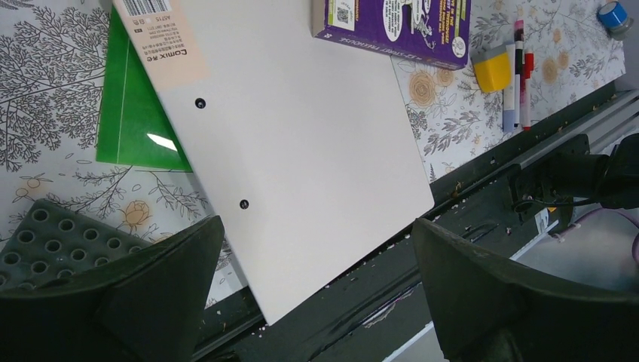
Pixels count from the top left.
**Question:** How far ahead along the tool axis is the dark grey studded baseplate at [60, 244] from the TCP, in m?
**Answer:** Roughly 0.030 m.

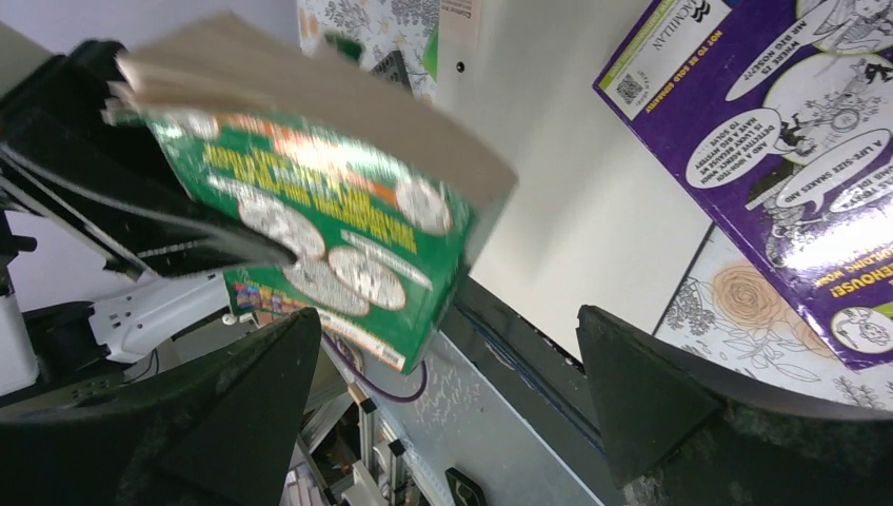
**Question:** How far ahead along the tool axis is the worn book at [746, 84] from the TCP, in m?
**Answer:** Roughly 0.110 m.

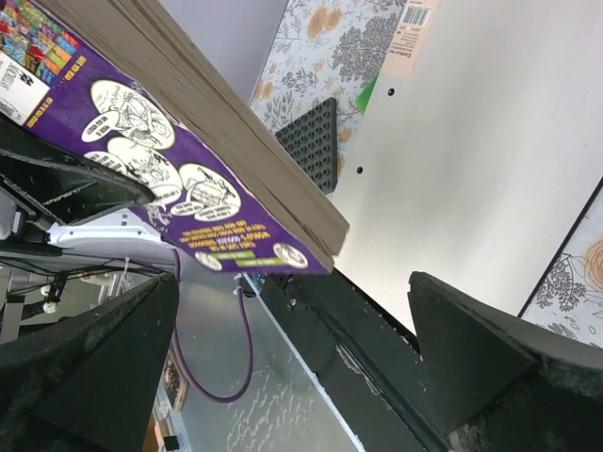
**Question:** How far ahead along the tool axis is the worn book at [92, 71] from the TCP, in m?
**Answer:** Roughly 0.078 m.

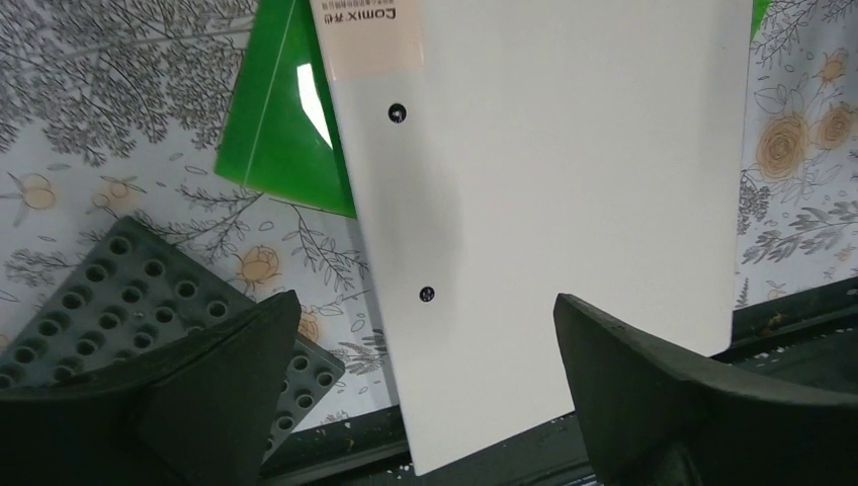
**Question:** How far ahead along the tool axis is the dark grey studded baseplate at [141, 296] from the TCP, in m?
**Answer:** Roughly 0.026 m.

